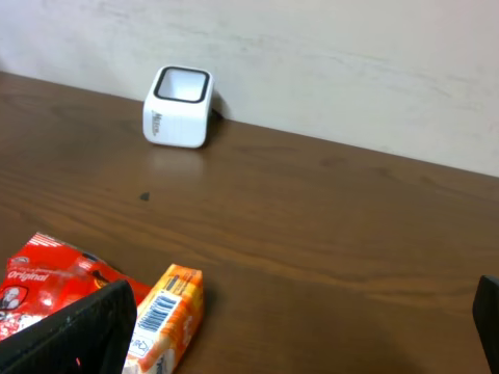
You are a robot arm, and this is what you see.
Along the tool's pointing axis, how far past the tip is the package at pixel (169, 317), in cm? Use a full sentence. Counting only the direction the gripper points, the package at pixel (169, 317) is ahead of the jaw tips by 8.3 cm.
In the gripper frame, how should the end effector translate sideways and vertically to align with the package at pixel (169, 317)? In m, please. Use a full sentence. The alignment correction needed for the package at pixel (169, 317) in the end effector's frame is 0.081 m to the left and 0.090 m down.
